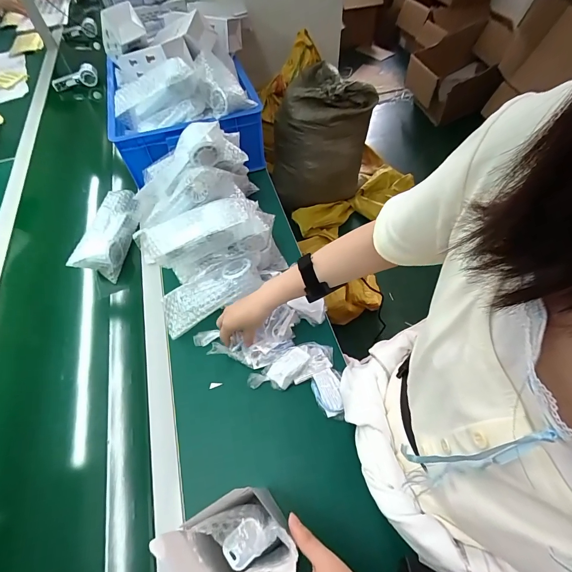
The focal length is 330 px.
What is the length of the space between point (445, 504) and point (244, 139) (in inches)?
30.40

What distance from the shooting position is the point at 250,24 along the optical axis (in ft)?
4.861

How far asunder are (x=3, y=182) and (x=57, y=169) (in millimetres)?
532

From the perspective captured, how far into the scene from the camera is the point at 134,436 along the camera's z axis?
539mm

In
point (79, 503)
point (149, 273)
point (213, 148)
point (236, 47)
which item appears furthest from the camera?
point (236, 47)

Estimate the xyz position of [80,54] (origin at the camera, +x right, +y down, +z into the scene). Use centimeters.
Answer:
(-93.0, -104.9, 150.8)

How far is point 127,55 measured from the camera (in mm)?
818

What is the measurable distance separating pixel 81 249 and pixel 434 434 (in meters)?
0.705

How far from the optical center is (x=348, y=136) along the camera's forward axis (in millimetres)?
1552

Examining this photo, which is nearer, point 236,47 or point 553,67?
point 236,47

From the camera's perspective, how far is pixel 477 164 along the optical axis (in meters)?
0.225

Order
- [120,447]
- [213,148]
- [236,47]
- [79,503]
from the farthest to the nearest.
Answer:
[236,47] > [79,503] > [213,148] > [120,447]

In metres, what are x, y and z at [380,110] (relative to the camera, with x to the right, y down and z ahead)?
(0.631, -1.178, 2.231)

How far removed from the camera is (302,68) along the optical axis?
5.175 feet

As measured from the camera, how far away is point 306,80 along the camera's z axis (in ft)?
5.320

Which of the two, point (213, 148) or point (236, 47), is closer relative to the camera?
point (213, 148)

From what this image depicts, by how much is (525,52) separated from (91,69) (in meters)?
1.984

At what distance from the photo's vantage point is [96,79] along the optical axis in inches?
47.04

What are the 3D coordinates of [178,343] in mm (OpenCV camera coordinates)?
(-194, 103, 600)

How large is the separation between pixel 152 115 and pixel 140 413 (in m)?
0.621

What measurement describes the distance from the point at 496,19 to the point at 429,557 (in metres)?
2.858

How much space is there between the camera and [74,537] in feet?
2.481
